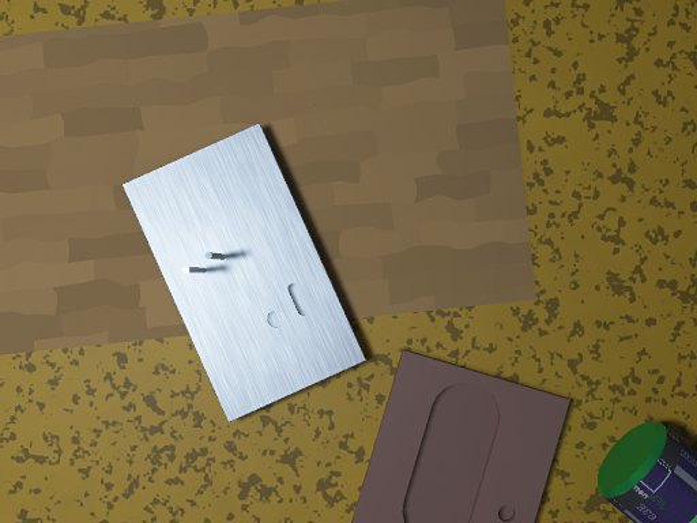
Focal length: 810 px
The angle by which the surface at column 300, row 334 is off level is 0°.
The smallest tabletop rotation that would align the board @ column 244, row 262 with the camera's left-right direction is 66°.
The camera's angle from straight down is 1°.
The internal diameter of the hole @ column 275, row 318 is 12 millimetres.
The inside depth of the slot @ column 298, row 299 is 7 millimetres.
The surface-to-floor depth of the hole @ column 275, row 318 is 4 millimetres.
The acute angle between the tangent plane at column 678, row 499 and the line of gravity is 87°.
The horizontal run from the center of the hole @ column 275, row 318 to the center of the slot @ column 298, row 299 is 21 millimetres.
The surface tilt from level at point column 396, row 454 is 0°.
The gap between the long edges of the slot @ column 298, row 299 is 8 millimetres.
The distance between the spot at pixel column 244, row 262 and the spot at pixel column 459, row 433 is 202 millimetres.
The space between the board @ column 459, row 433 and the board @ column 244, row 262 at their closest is 25 millimetres.
